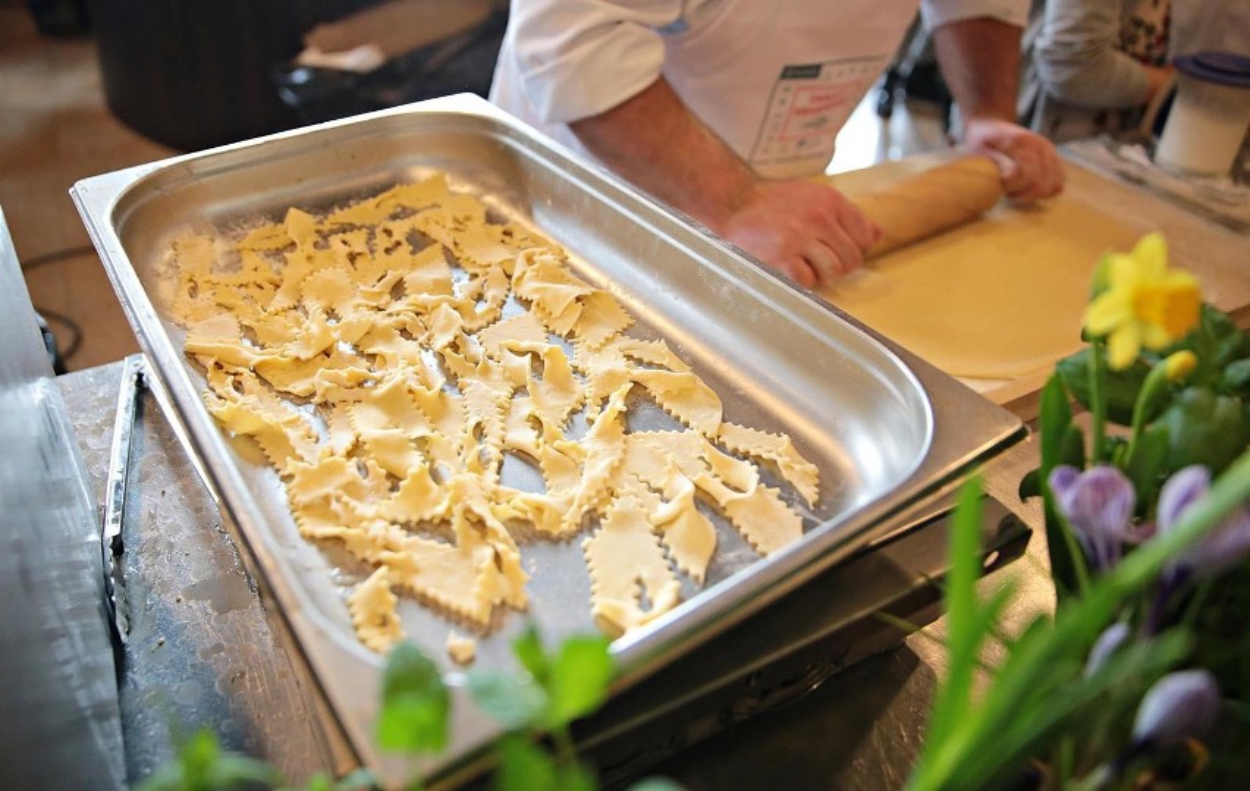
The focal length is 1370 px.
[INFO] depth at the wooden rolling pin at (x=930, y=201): 173.0 cm
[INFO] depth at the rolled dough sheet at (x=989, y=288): 168.5 cm
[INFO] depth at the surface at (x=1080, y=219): 185.1 cm
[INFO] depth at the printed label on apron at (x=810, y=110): 180.9 cm
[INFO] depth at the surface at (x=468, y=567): 115.0 cm
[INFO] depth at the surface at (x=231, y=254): 147.1 cm
